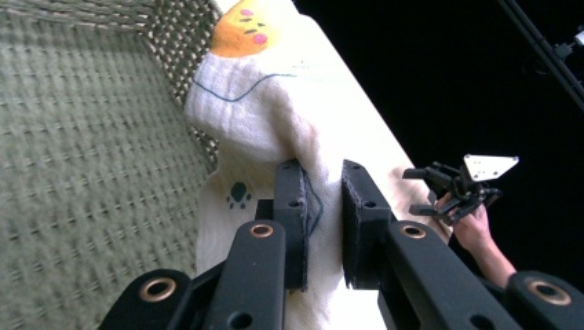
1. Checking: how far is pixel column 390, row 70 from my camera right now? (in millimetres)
It's about 1460 mm away.
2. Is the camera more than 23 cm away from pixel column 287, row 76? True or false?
False
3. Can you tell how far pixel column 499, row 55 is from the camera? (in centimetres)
Looks like 118.6 cm.
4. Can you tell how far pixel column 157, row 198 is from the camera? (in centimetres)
Roughly 25.8 cm.
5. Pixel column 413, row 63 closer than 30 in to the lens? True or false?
False
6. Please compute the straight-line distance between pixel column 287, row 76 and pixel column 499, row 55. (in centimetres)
That's roughly 142.9 cm.
